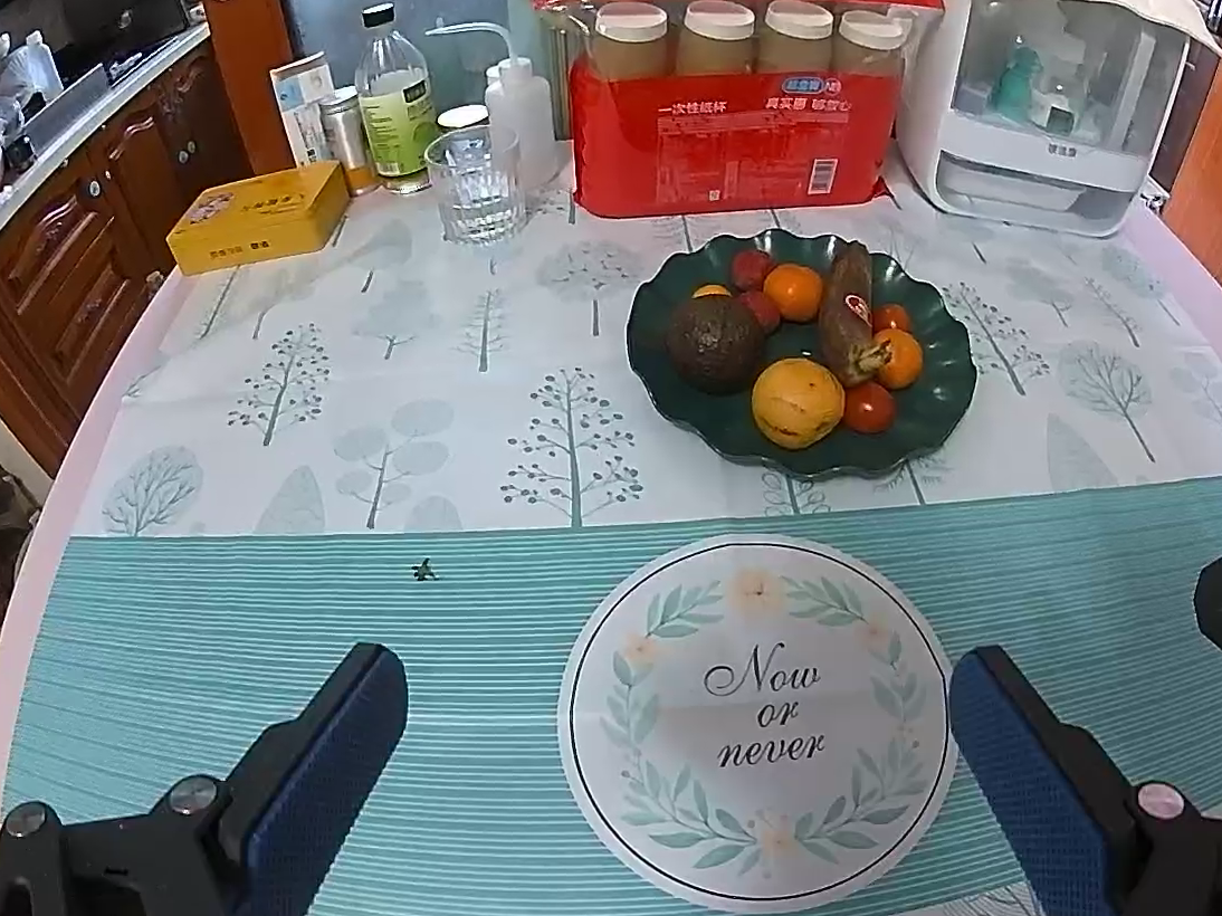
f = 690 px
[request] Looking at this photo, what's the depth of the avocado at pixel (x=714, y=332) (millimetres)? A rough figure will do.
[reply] 410
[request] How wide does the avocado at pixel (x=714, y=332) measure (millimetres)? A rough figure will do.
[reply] 62
